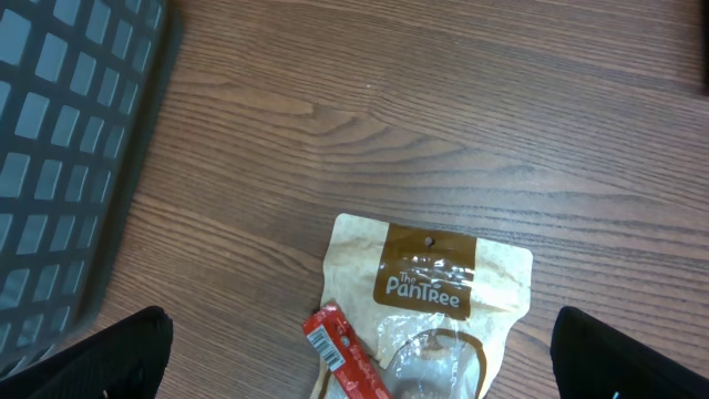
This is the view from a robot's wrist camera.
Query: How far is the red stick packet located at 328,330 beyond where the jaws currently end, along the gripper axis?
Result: 5.3 inches from the fingertips.
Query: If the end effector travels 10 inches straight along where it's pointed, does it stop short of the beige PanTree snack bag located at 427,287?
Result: No
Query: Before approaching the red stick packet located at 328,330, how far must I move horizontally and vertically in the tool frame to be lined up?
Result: The in-plane displacement from the gripper axis to the red stick packet located at 328,330 amounts to 0.8 inches to the left and 5.5 inches down.
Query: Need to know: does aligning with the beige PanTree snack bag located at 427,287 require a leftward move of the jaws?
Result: No
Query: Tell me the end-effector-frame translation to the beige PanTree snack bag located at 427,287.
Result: Shift 2.2 inches to the right, 4.3 inches down and 5.8 inches forward.
